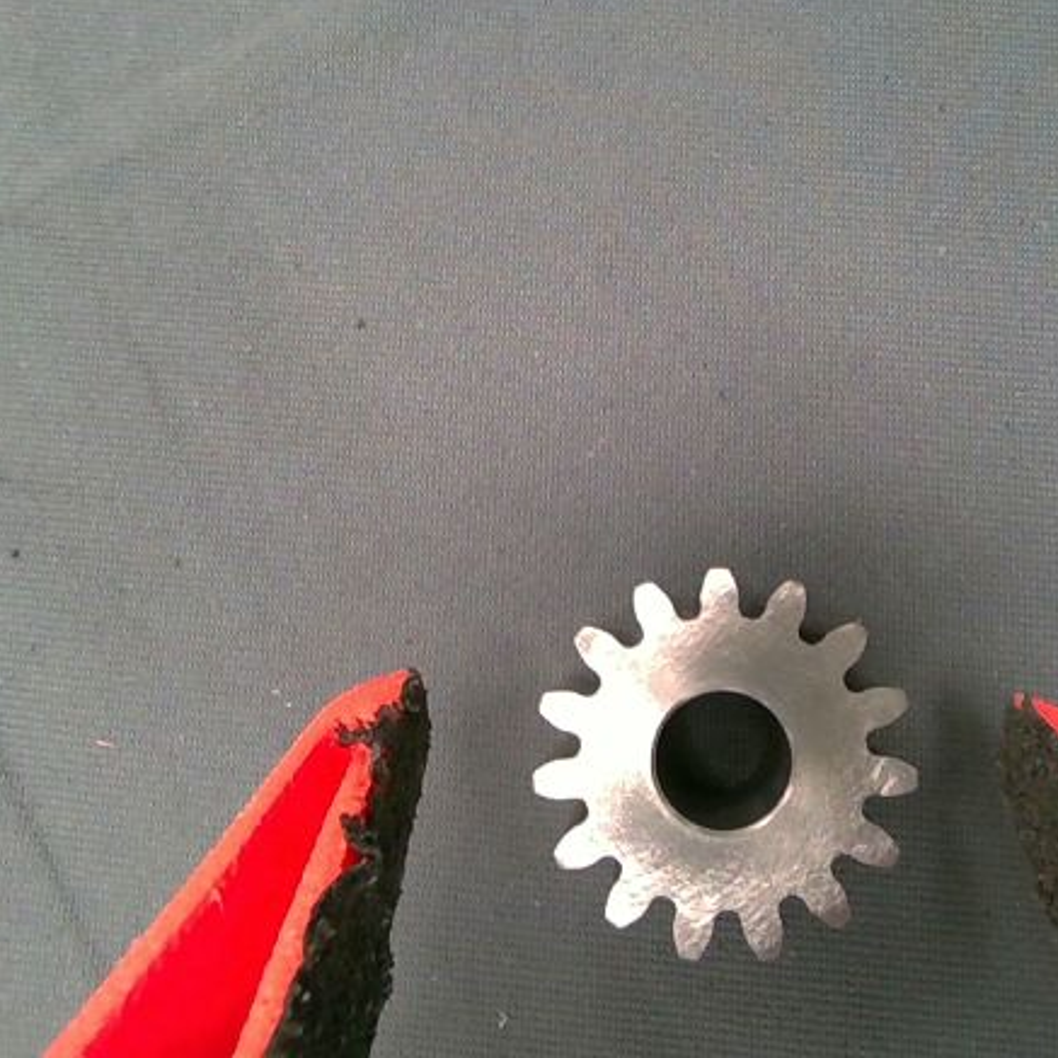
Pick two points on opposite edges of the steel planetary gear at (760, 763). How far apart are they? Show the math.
Physical span ≈ 4.4 cm
Endpoints: (548, 763), (906, 763)
Span in the image = 906 - 548 = 358 px
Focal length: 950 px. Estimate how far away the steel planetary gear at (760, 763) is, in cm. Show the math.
Depth = focal length * physical span / span in the image = 950 * 4.4 / 358 = 11.7 cm
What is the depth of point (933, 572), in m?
0.123
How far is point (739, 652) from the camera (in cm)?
11.6
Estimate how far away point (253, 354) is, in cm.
13.1
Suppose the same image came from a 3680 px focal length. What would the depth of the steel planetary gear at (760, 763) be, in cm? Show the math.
Depth = focal length * physical span / span in the image = 3680 * 4.4 / 358 = 45.2 cm
